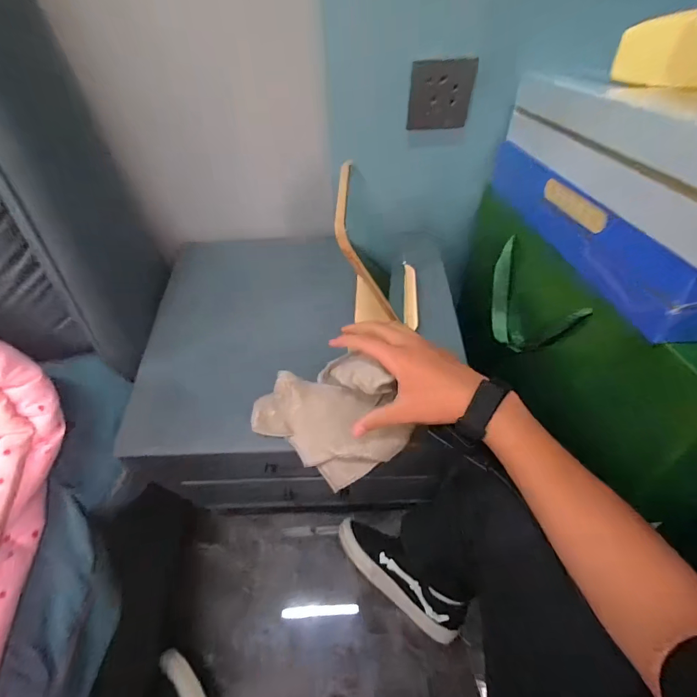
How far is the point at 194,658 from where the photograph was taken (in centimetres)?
66.8

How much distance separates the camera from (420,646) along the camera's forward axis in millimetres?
698

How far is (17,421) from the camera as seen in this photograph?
1.304ft

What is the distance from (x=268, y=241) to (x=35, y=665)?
2.001 ft

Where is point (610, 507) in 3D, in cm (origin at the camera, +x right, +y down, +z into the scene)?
(21.9, 13.2, 31.2)

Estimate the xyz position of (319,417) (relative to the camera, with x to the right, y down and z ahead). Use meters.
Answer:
(-0.036, 0.085, 0.461)

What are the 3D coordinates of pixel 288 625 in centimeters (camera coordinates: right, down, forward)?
(-11.7, 53.8, 72.6)

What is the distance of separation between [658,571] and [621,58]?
1.549ft

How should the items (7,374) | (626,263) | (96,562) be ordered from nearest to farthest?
(626,263), (7,374), (96,562)

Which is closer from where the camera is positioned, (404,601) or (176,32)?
(176,32)

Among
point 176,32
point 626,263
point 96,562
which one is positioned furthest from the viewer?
point 176,32

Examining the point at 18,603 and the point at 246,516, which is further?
the point at 246,516

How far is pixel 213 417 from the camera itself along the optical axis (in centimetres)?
55.4

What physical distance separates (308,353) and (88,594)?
42.6 centimetres

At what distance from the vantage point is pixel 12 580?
384 millimetres

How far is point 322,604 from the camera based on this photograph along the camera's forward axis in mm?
744

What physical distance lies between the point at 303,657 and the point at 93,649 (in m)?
0.408

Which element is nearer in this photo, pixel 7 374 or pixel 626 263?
pixel 626 263

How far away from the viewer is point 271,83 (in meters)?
0.581

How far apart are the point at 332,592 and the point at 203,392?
1.654 feet

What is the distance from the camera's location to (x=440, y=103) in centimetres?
52.6

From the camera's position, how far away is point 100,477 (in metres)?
0.483

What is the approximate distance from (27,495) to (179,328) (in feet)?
0.868
